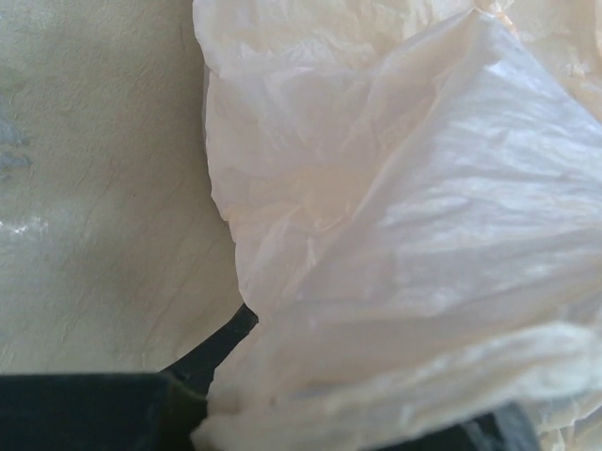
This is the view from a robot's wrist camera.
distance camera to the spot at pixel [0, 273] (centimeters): 17.2
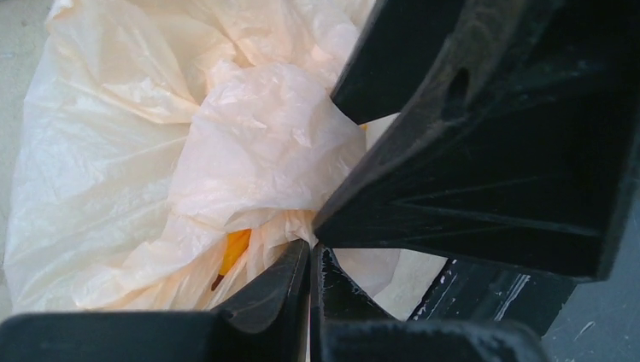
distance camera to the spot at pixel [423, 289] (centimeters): 31.6
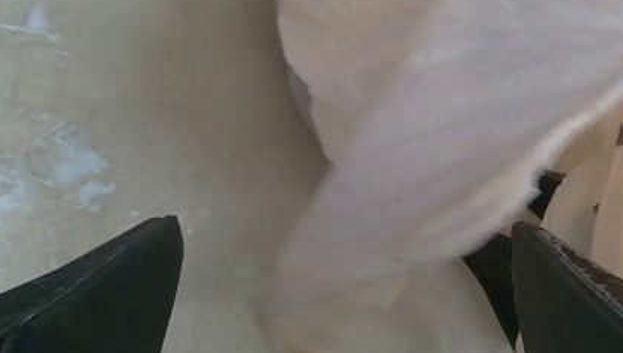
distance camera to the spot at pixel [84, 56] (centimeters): 24.6
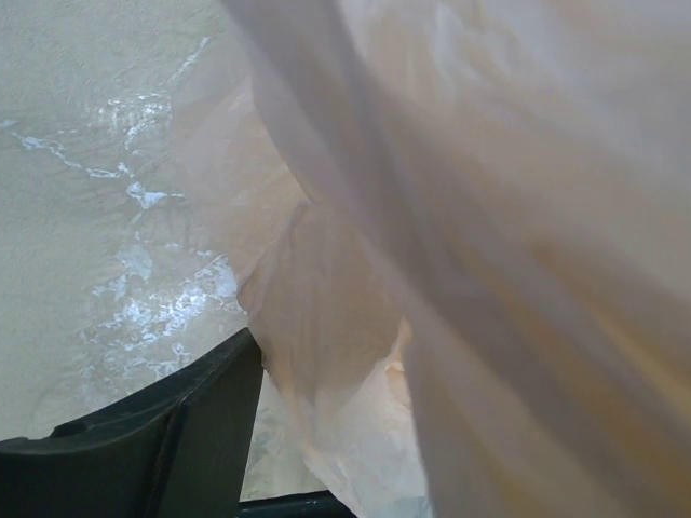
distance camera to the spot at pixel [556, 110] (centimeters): 24.6
